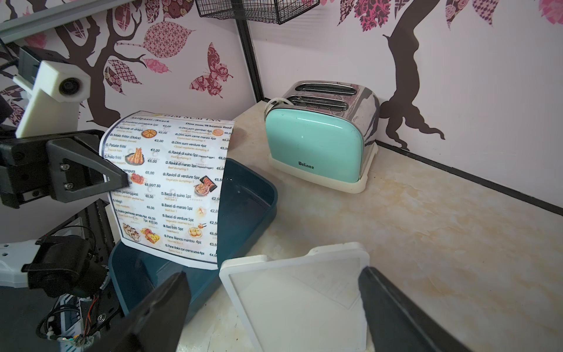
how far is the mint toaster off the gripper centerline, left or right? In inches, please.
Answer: right by 3.8 inches
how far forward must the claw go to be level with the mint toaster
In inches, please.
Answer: 13.7 inches
